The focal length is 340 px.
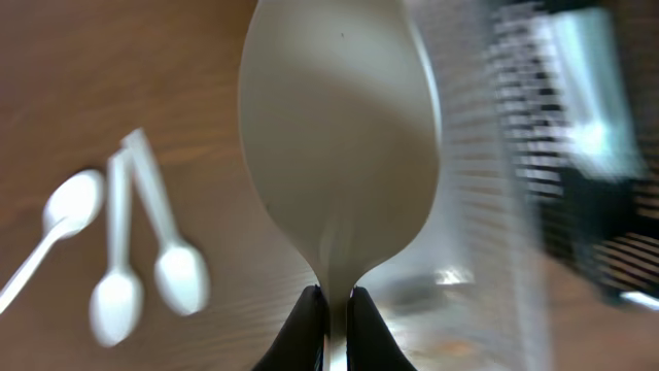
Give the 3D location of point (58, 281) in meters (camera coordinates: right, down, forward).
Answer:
(-0.249, 0.087, 0.301)

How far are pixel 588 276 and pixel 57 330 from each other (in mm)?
463

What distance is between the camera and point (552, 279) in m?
0.338

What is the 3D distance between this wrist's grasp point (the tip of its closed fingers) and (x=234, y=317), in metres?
0.255

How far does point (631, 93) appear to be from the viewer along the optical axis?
0.289 metres

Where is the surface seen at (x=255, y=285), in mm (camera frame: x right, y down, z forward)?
(-72, 94, 315)

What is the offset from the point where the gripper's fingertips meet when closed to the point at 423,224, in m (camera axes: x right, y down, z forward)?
(0.090, 0.003, 0.227)

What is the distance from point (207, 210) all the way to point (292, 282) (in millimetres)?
104

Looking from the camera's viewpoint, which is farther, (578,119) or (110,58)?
(578,119)

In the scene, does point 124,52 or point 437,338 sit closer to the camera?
point 124,52

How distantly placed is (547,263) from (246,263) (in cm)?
30.0

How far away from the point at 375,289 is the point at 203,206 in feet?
0.591

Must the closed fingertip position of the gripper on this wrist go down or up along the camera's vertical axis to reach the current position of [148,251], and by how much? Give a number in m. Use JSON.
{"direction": "down", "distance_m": 0.027}

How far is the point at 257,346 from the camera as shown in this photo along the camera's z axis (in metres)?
0.319

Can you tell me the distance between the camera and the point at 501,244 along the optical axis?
0.331 meters

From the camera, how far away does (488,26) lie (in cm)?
31.0

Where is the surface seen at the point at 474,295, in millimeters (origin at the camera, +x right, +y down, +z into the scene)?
(142, 109, 332)

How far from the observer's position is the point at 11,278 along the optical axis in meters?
0.297

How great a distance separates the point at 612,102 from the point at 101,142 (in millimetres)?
463

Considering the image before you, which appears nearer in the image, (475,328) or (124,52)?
(124,52)

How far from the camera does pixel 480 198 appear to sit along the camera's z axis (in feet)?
1.068

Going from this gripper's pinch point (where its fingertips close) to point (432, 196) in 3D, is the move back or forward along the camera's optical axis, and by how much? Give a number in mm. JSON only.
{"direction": "forward", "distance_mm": 222}

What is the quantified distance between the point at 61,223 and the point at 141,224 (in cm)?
6.7

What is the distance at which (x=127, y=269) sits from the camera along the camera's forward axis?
1.000 feet

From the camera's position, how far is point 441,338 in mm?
333
